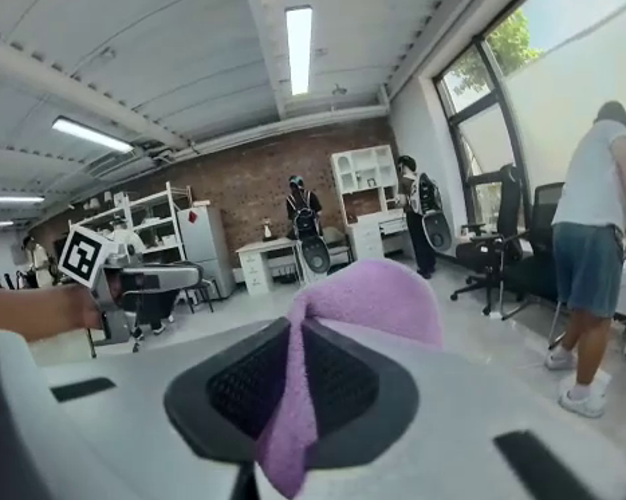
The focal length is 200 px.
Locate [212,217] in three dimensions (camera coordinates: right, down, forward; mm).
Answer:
(-1646, -502, 3043)

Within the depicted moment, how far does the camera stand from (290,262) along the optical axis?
3.64 meters

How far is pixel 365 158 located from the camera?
3159 millimetres

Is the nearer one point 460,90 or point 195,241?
point 460,90

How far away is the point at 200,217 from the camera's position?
2.86 metres

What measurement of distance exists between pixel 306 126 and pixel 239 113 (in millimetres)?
1177

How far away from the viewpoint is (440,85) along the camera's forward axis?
2.06 meters

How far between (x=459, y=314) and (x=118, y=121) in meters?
4.41

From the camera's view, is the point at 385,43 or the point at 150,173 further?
the point at 150,173

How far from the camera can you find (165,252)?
3187 mm

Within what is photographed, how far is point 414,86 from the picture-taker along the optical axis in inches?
88.38

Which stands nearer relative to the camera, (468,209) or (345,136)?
(468,209)

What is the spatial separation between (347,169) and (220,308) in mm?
2974

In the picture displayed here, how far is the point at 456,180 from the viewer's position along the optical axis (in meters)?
2.41

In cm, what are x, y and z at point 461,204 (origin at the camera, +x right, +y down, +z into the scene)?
(209.6, -57.5, 247.4)

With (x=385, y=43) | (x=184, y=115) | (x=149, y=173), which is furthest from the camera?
(x=149, y=173)

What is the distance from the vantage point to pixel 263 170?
3.37 m

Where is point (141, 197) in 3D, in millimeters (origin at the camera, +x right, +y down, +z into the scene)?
(-3621, -1009, 3323)

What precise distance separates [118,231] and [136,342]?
4.546 feet

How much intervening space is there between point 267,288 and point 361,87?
146.10 inches

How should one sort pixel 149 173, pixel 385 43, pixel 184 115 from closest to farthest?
1. pixel 385 43
2. pixel 184 115
3. pixel 149 173

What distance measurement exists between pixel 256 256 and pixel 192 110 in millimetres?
2493

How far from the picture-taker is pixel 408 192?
90.63 inches
